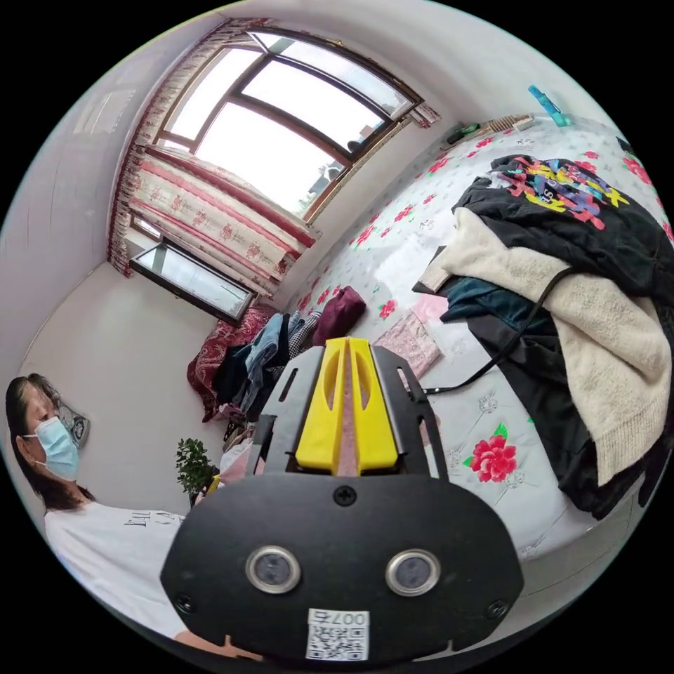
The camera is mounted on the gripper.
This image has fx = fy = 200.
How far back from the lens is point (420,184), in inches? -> 38 inches from the camera.
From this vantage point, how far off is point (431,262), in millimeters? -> Approximately 590 millimeters.
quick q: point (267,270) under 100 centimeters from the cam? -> No.
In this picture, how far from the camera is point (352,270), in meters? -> 1.14 meters, roughly.
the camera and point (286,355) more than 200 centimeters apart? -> No.
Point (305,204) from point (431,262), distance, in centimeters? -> That's roughly 158 centimeters.
